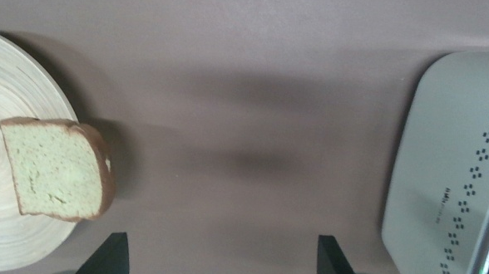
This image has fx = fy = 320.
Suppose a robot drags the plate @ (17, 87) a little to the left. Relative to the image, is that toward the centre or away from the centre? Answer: away from the centre
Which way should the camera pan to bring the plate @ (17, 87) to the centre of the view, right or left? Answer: left
